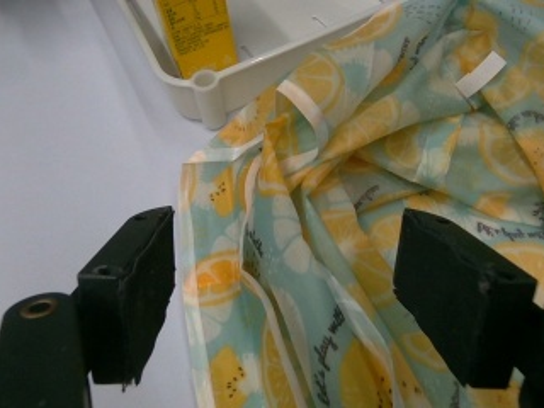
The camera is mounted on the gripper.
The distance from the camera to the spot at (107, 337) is 6.6 centimetres.
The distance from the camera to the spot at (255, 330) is 16.8 centimetres.
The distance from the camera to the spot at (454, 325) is 7.7 centimetres.
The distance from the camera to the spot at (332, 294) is 13.0 centimetres.
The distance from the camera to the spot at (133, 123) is 25.1 centimetres.
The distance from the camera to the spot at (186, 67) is 24.9 centimetres.
